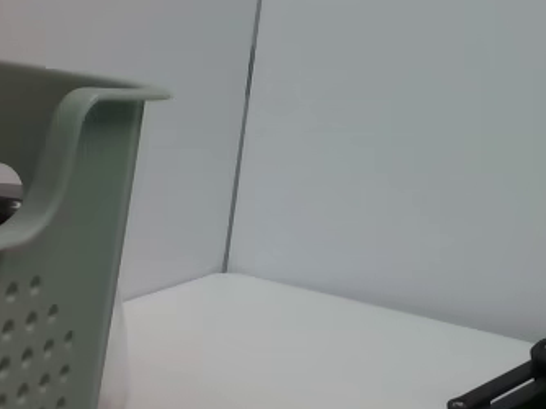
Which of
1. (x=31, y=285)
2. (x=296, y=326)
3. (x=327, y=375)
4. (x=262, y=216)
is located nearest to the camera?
(x=31, y=285)

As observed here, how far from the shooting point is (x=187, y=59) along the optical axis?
774 millimetres

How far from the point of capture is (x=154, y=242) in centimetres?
79.0

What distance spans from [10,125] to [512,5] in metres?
0.504

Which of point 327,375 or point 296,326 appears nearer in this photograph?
point 327,375

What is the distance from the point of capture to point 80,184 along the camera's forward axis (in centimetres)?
28.5

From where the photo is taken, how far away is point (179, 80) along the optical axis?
0.769 m

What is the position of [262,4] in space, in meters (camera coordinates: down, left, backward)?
(-0.172, 0.009, -0.851)

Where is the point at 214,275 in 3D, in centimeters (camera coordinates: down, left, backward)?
(6.2, 5.0, -87.7)

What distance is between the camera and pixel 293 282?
878mm

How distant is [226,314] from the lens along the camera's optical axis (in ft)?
2.503

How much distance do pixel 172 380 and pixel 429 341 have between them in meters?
0.226

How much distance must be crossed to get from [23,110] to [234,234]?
0.531m

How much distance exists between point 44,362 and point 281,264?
23.29 inches

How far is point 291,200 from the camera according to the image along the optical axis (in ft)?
2.847

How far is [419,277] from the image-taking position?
83.2 cm

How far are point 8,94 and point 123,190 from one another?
8.6 centimetres

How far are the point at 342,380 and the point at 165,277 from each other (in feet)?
0.726

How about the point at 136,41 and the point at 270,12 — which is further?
the point at 270,12

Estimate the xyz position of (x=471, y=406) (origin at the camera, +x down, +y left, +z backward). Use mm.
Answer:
(69, -68, -342)

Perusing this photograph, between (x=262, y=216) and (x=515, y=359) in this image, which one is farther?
(x=262, y=216)

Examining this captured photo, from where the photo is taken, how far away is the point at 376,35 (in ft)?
2.677

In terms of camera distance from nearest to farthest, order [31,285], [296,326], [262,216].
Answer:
1. [31,285]
2. [296,326]
3. [262,216]
